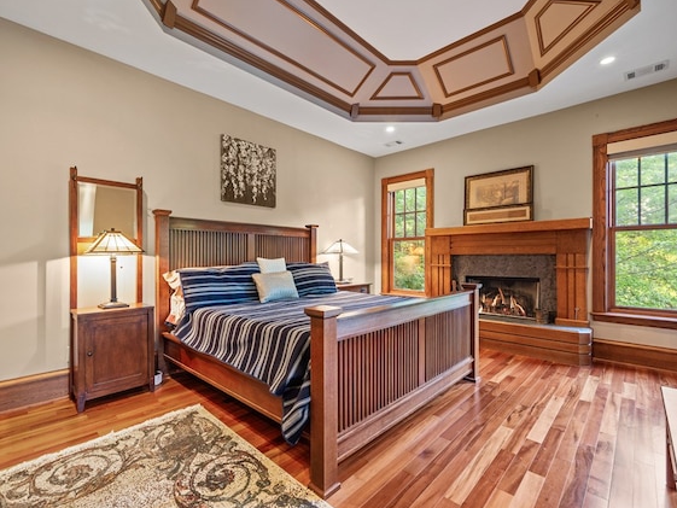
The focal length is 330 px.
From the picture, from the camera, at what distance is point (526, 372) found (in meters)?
3.28

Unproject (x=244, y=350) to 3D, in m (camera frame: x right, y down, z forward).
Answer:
(-0.62, 0.63, 2.13)

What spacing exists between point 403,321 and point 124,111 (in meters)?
2.99

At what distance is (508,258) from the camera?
4317 mm

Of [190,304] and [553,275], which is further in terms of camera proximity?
[553,275]

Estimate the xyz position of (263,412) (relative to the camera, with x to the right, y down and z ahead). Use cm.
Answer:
(-46, 97, 200)

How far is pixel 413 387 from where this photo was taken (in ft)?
7.63

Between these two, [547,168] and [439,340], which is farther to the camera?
[547,168]

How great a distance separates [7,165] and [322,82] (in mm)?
2713

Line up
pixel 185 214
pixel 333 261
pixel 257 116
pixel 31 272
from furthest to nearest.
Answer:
1. pixel 333 261
2. pixel 257 116
3. pixel 185 214
4. pixel 31 272

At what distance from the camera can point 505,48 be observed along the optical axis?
9.49ft

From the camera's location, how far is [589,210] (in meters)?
3.76

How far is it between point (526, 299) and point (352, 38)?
3.61 metres

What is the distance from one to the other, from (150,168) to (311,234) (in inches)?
83.0

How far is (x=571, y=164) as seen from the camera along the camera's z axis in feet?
12.7

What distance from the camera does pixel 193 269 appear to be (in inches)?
117

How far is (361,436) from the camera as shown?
6.13 ft

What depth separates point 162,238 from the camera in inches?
121

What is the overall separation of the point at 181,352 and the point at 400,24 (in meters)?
3.26

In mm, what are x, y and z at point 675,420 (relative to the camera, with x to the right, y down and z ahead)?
(1448, 718, 1468)

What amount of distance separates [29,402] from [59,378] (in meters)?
0.22

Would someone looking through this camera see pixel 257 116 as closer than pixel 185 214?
No

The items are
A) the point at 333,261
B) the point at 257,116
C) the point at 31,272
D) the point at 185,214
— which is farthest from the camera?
the point at 333,261
